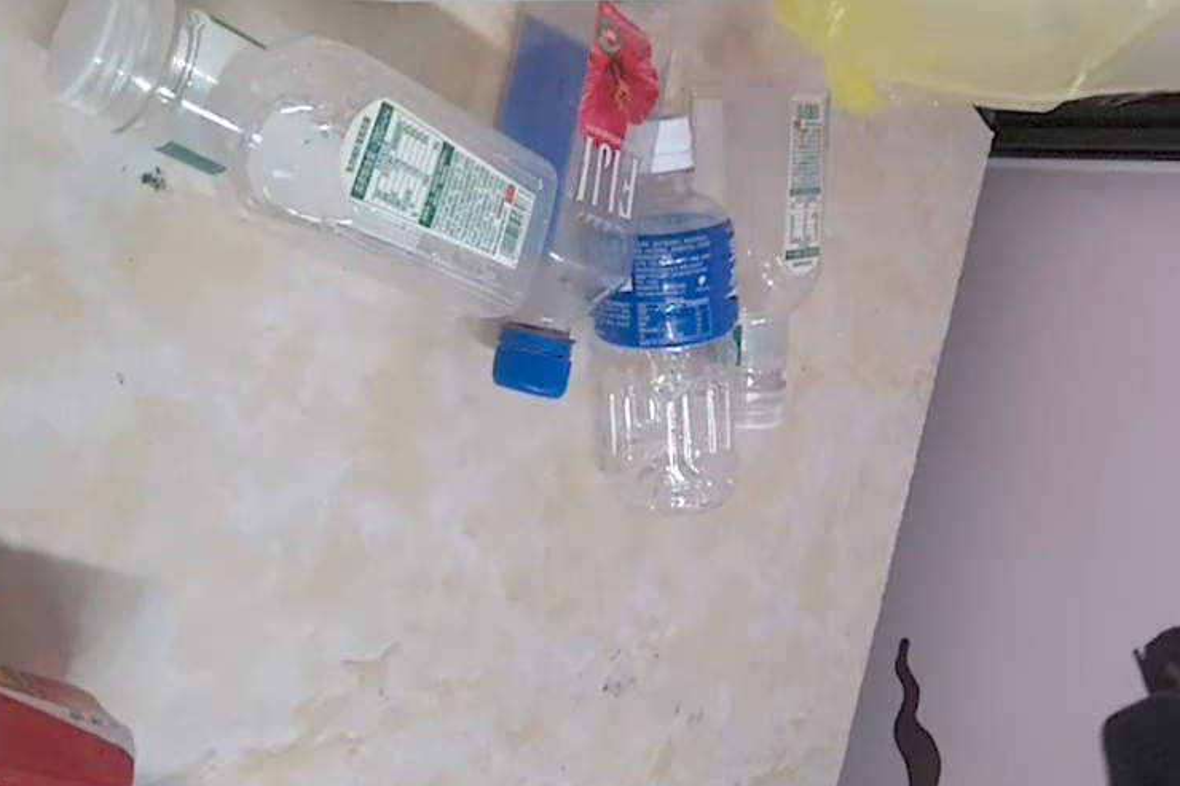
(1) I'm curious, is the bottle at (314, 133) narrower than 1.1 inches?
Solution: No
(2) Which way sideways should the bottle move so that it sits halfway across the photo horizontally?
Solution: right
